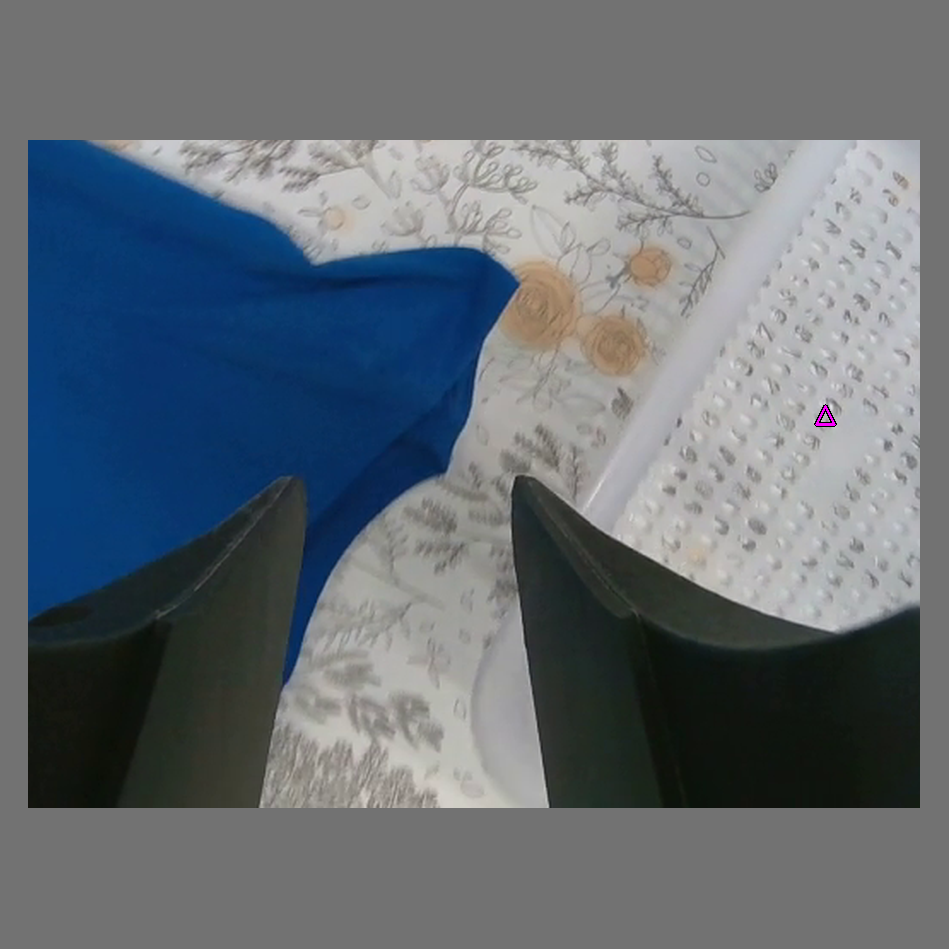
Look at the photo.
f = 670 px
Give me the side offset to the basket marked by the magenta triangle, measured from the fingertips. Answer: Right by 19.5 cm.
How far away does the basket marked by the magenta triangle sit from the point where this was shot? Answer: 31.4 cm.
